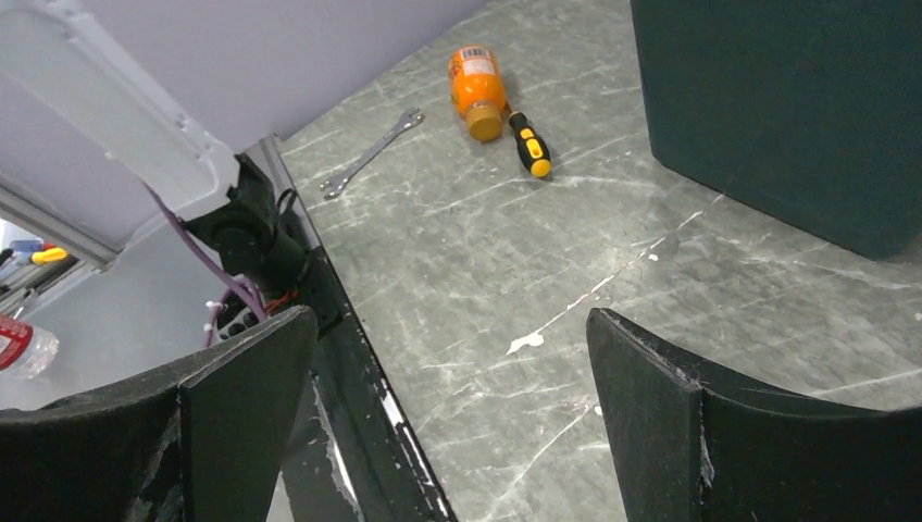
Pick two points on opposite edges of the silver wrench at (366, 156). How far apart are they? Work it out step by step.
Physical size ≈ 17.3 cm
Edge pixels: (323, 195), (420, 110)
Size in pixels = √((420 - 323)² + (195 - 110)²) = 129 px
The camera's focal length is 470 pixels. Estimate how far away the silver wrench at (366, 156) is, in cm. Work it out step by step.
Depth = focal length × physical size / size in pixels = 470 × 17.3 / 129 = 63.0 cm
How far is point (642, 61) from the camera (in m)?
0.369
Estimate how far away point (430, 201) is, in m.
0.539
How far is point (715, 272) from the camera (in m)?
0.385
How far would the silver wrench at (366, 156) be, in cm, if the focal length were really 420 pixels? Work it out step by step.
Depth = focal length × physical size / size in pixels = 420 × 17.3 / 129 = 56.3 cm
